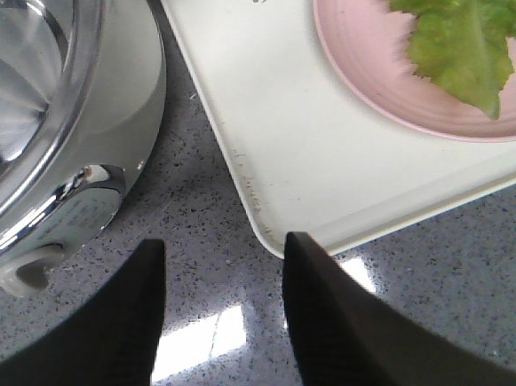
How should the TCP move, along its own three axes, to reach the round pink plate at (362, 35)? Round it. The gripper should go 10 cm to the right, 4 cm up and 22 cm forward.
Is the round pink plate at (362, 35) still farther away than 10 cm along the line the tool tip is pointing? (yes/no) Yes
